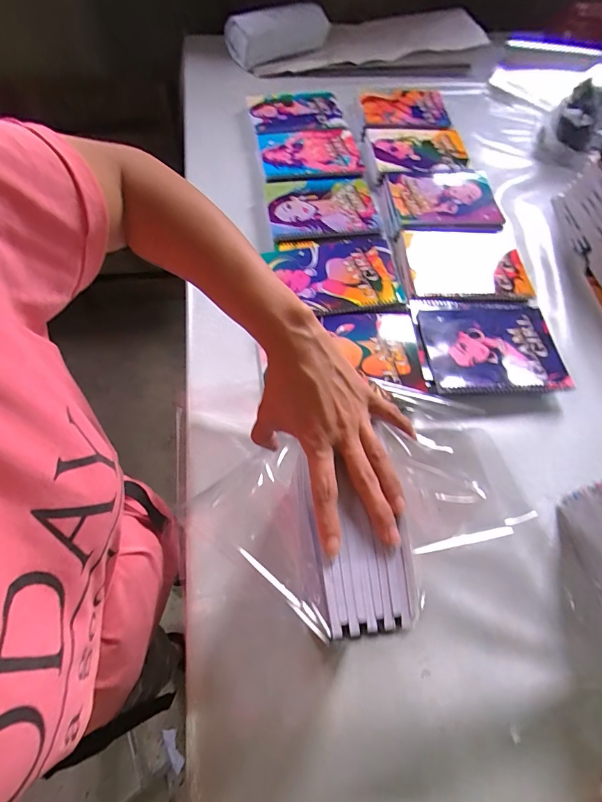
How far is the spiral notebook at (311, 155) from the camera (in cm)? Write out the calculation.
Edges: (259, 156), (360, 151)
Actual size ≈ 19.8 cm
Apparent size = √((360 − 259)² + (156 − 151)²) = 101 px
Focal length ≈ 390 px
Depth = focal length × actual size ÷ apparent size = 390 × 19.8 ÷ 101 = 76.5 cm
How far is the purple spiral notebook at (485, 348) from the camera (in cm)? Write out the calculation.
Edges: (422, 348), (555, 344)
Actual size ≈ 19.6 cm
Apparent size = √((555 − 422)² + (348 − 344)²) = 133 px
Depth = focal length × actual size ÷ apparent size = 390 × 19.6 ÷ 133 = 57.5 cm
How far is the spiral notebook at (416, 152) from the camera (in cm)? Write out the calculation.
Edges: (369, 151), (467, 151)
Actual size ≈ 20.0 cm
Apparent size = 467 − 369 = 98 px
Depth = focal length × actual size ÷ apparent size = 390 × 20.0 ÷ 98 = 79.6 cm
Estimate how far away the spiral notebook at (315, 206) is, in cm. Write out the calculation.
Edges: (266, 215), (376, 205)
Actual size ≈ 19.9 cm
Apparent size = √((376 − 266)² + (215 − 205)²) = 110 px
Depth = focal length × actual size ÷ apparent size = 390 × 19.9 ÷ 110 = 70.6 cm
